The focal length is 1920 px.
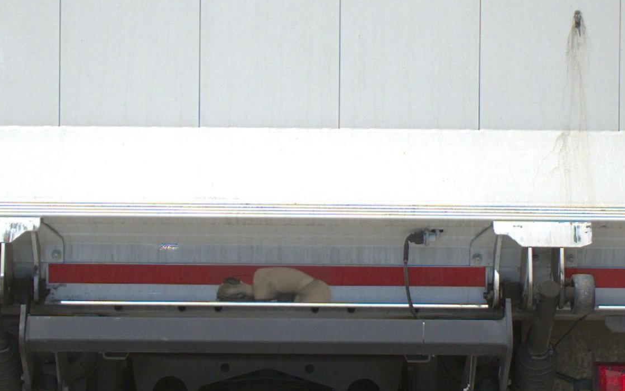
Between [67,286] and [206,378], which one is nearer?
[67,286]

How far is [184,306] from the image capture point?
15.7 feet

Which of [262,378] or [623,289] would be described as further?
[262,378]

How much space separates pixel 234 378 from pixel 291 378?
15 centimetres

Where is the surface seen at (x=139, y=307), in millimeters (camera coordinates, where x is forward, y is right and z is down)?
(4925, -444, 286)

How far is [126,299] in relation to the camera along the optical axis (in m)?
4.78

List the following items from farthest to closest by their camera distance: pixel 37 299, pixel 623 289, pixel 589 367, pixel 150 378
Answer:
pixel 589 367, pixel 150 378, pixel 623 289, pixel 37 299

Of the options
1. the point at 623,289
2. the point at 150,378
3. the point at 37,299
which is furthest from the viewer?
the point at 150,378

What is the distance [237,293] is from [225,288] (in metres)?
0.21

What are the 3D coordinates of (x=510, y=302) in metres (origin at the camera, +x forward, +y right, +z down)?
(5.01, 0.52, 0.28)

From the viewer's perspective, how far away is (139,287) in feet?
15.7

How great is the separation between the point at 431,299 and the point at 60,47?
1.11 meters

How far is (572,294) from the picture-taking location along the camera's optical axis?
4562mm

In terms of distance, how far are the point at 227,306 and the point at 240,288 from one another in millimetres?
55

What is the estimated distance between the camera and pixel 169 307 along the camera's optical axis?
481 cm

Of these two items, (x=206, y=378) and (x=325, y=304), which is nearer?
(x=325, y=304)

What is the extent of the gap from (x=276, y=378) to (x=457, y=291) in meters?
0.74

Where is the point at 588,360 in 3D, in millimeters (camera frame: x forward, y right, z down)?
(5966, 853, 506)

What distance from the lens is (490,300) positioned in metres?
4.80

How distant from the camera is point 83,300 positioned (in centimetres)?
476

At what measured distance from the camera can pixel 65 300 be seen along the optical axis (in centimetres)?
480

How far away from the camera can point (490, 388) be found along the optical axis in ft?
23.1

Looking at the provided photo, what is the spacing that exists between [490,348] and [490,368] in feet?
0.26
